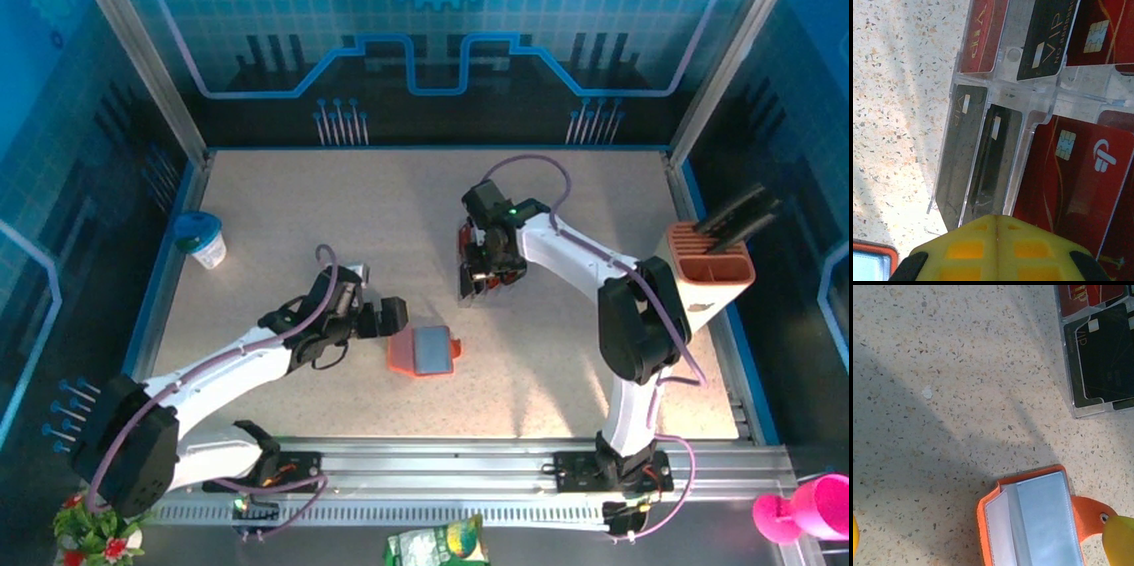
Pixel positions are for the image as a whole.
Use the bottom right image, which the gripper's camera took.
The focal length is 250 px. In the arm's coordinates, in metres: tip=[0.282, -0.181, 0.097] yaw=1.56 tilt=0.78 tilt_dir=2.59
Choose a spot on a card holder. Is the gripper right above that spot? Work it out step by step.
Card holder: pixel (1037, 534)
Where the gripper would land: (923, 507)
Gap right in the image ≈ 0.087 m
Gap up in the image ≈ -0.023 m
Image right, in the arm's axes = (cos(yaw), sin(yaw)) = (cos(1.56), sin(1.56)) = (0.011, 1.000)
Image up, in the arm's axes = (-sin(yaw), cos(yaw)) = (-1.000, 0.011)
Move = gap right · image right + gap up · image up = 0.087 · (0.011, 1.000) + (-0.023) · (-1.000, 0.011) = (0.024, 0.087) m
Target = tip + move = (0.282, -0.181) + (0.024, 0.087) = (0.306, -0.094) m
Length of the move = √(0.024² + 0.087²) = 0.090 m
Lined up (within 0.02 m)? 0.090 ≥ 0.02, so no
